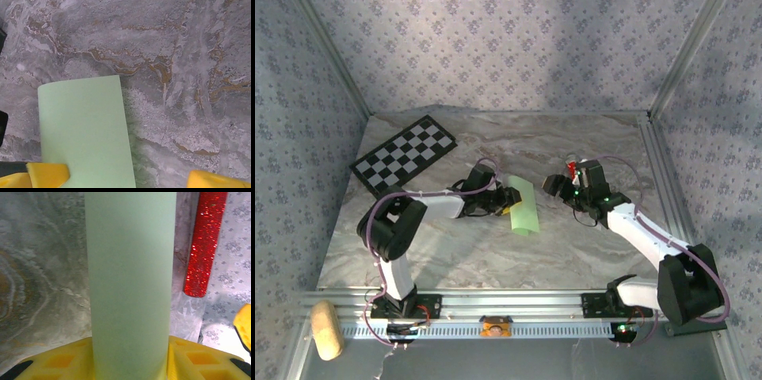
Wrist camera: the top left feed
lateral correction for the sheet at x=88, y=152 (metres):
left 0.02
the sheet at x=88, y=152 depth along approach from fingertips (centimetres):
9
